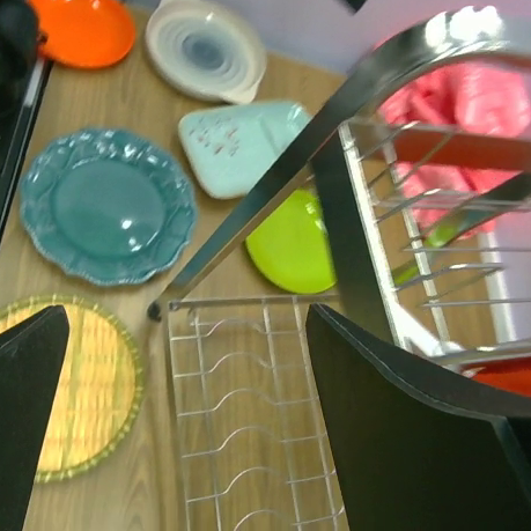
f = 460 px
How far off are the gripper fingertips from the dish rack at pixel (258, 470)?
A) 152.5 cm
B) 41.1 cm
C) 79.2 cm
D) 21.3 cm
B
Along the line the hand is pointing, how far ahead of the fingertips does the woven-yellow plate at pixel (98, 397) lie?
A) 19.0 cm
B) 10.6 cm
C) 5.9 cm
B
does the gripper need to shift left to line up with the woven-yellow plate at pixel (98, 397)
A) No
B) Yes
B
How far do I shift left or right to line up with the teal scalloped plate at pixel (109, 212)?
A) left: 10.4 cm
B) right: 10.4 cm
A
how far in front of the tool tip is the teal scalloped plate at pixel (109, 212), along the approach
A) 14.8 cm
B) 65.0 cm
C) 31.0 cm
C
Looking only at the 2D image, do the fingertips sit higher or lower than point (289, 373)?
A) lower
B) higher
B
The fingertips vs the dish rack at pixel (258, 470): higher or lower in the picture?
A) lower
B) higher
B
